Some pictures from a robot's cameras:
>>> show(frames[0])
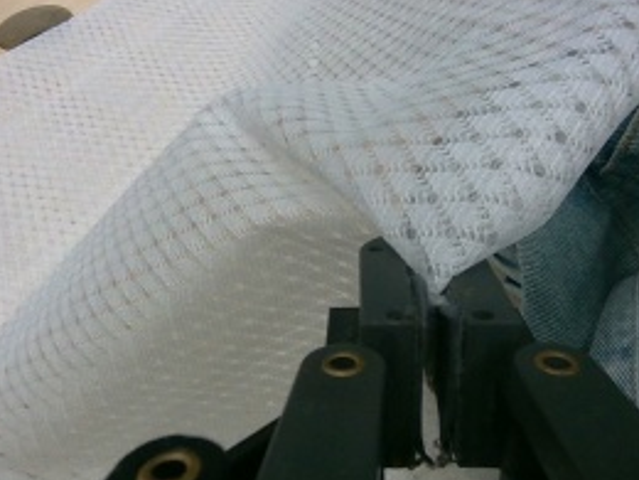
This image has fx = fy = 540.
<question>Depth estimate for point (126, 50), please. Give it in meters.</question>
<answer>About 0.339 m</answer>
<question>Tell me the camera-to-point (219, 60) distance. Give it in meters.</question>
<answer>About 0.328 m</answer>
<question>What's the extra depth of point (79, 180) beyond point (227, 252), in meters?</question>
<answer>About 0.170 m</answer>
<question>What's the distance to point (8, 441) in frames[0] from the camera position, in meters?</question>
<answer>About 0.173 m</answer>
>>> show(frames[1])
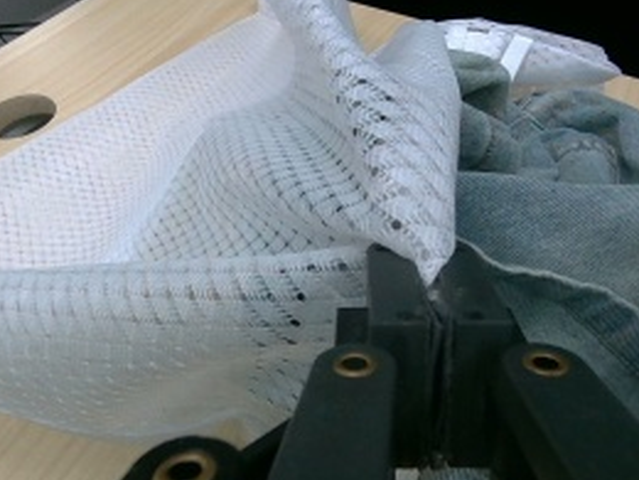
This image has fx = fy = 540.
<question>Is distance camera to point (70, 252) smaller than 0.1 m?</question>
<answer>No</answer>
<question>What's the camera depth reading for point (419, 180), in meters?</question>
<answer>About 0.103 m</answer>
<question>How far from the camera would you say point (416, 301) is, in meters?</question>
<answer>About 0.080 m</answer>
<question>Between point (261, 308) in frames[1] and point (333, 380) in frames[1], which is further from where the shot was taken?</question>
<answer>Point (261, 308) in frames[1]</answer>
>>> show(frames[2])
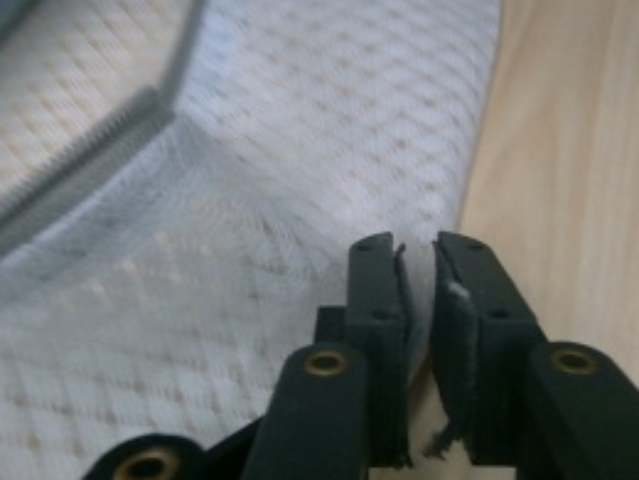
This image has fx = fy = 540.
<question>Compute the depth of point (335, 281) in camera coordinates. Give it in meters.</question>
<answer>About 0.099 m</answer>
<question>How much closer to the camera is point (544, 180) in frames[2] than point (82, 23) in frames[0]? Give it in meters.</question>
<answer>0.239 m</answer>
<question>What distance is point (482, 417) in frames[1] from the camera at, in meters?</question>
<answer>About 0.074 m</answer>
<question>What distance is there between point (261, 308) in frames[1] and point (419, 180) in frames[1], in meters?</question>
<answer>About 0.047 m</answer>
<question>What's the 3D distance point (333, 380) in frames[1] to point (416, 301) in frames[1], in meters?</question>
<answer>About 0.020 m</answer>
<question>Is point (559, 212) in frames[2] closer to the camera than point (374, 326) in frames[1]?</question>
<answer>No</answer>
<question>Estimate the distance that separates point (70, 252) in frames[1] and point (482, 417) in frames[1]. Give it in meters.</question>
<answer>About 0.263 m</answer>
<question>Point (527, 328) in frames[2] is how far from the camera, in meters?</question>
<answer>About 0.068 m</answer>
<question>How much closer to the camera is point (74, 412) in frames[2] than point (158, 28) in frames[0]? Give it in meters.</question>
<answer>0.253 m</answer>
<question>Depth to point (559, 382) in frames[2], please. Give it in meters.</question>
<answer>About 0.059 m</answer>
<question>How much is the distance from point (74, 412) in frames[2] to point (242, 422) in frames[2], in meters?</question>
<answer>About 0.030 m</answer>
